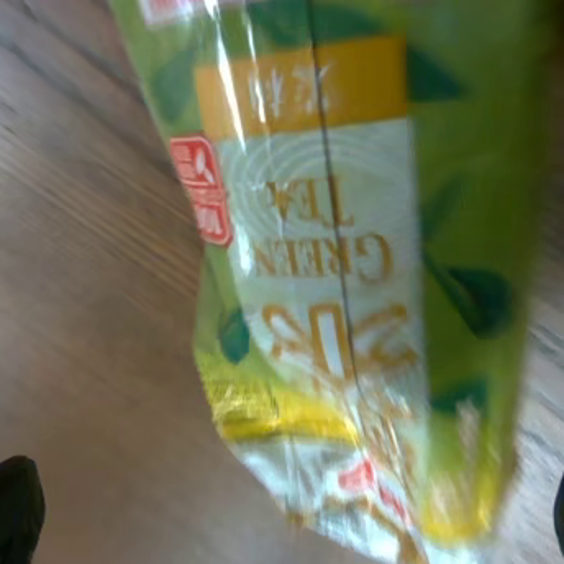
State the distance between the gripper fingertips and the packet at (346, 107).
0.064 meters
